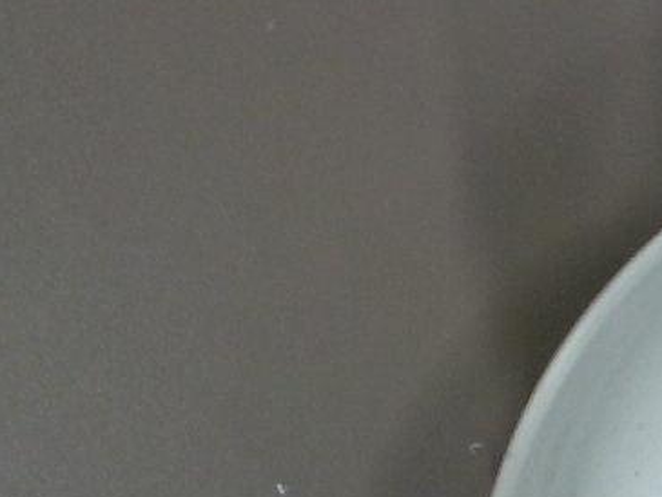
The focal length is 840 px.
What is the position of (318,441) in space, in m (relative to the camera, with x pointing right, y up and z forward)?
(-0.002, -0.038, 0.169)

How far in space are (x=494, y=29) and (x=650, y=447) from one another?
0.082 metres

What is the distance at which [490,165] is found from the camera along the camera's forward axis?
155mm

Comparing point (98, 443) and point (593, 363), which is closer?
point (593, 363)

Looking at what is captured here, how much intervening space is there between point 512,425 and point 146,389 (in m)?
0.071

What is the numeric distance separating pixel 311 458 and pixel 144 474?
0.105ft

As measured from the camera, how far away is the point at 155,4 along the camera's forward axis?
0.148m

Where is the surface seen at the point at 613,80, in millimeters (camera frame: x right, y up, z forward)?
(53, 31, 151)

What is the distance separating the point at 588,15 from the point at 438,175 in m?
0.040

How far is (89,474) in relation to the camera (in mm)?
170

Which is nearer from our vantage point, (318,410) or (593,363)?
(593,363)

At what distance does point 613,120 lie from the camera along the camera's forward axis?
6.03 inches

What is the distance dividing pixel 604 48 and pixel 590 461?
7.6 centimetres

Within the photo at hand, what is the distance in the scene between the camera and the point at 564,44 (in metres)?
0.150

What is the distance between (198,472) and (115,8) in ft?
0.290

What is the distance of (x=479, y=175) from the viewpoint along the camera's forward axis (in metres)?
0.156

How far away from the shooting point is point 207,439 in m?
0.168

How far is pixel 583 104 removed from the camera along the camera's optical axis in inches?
6.00

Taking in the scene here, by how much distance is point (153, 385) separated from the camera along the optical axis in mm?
166

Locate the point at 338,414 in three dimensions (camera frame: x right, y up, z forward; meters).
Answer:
(0.002, -0.032, 0.167)
